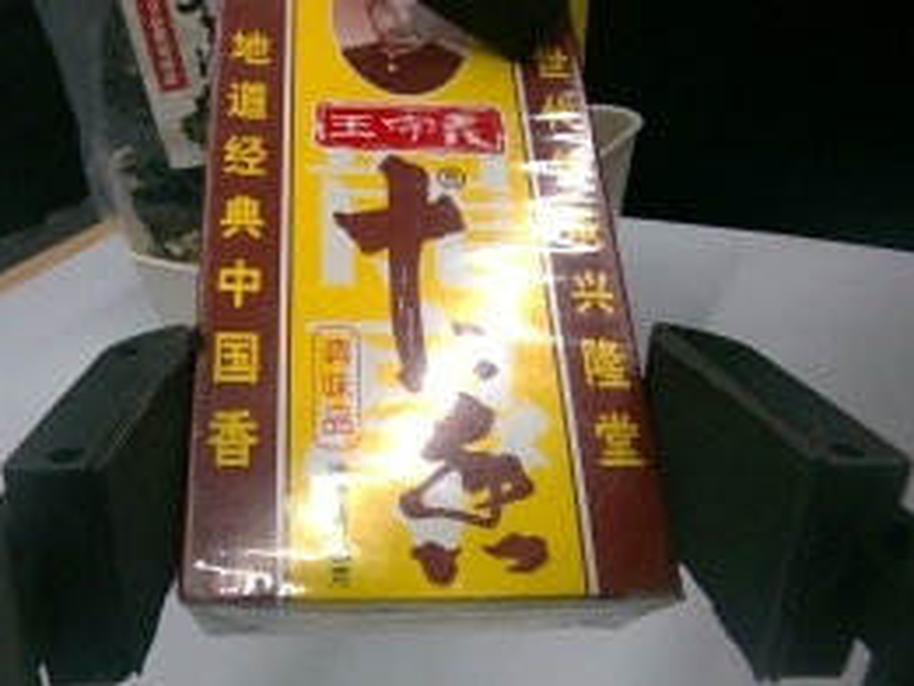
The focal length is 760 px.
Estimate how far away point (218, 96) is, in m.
0.105
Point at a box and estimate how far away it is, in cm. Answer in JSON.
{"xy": [421, 463], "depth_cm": 8.6}
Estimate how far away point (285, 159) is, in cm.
10.1
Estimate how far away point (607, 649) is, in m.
0.233
